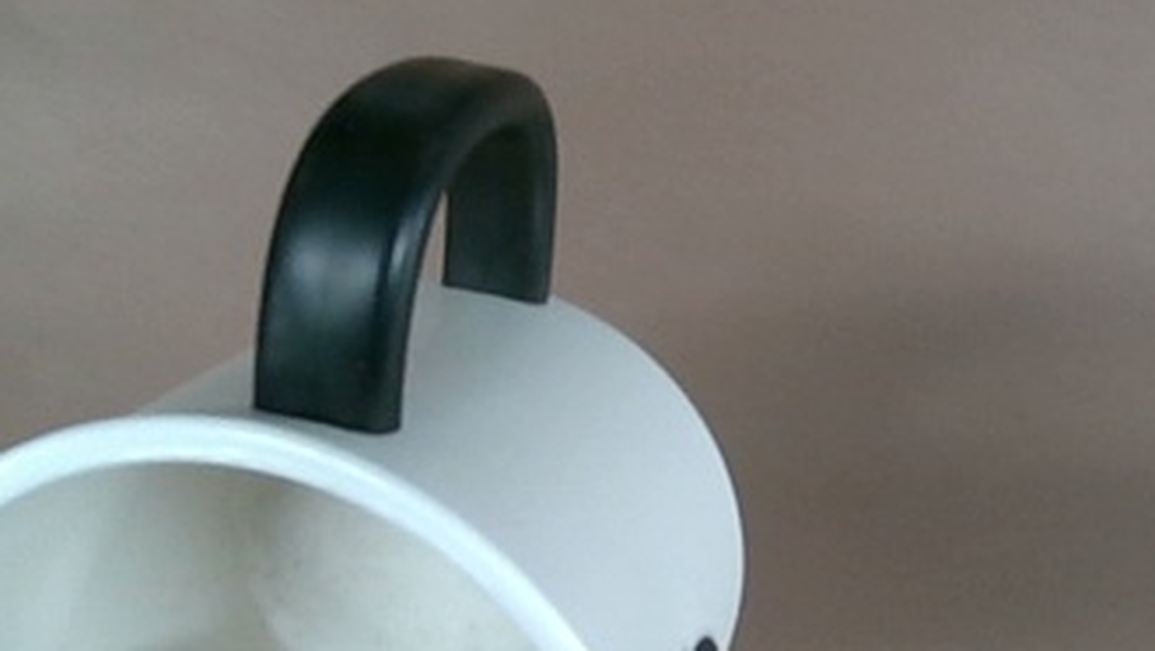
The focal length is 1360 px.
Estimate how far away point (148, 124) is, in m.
0.430
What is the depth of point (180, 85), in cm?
43.1
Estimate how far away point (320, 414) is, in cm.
14.0
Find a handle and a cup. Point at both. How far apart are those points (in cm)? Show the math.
Handle: pixel (414, 243), depth ≈ 14.0 cm
Cup: pixel (309, 649), depth ≈ 20.7 cm
Difference across the image ≈ 6.7 cm
Depth difference = 20.7 - 14.0 = 6.7 cm
Total distance = √(difference across the image² + depth difference²) = √(6.7² + 6.7²) = 9.5 cm
